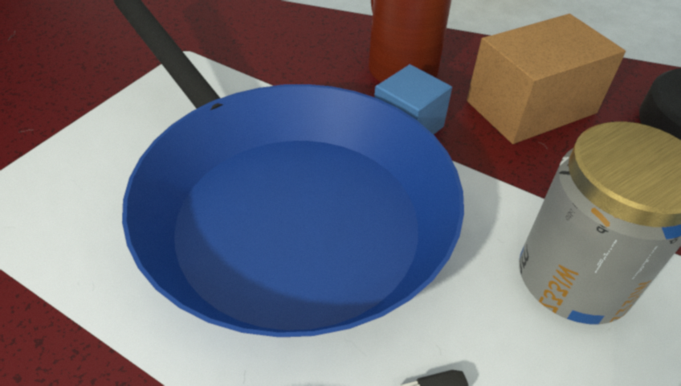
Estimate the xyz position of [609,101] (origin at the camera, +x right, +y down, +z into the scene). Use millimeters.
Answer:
(267, -91, 544)

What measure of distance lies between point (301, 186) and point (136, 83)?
22.1 centimetres

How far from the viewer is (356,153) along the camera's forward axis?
0.477 meters

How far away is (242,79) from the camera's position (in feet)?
1.812

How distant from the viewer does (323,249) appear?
405 mm

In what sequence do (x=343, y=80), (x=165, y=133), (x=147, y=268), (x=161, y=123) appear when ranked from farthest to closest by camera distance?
(x=343, y=80), (x=161, y=123), (x=165, y=133), (x=147, y=268)

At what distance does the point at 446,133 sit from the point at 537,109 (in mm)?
81

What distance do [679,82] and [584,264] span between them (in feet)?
0.940

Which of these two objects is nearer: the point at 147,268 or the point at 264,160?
the point at 147,268

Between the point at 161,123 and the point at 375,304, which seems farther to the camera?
the point at 161,123

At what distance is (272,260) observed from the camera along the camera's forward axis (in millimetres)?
397

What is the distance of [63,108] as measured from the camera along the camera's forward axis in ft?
1.690

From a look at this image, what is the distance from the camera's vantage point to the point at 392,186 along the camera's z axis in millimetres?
451

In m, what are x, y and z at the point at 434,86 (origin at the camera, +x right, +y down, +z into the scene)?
(0.082, -0.092, 0.473)

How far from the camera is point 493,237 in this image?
0.422 m

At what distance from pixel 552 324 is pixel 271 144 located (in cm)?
26.7

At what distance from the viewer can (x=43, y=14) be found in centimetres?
62.8
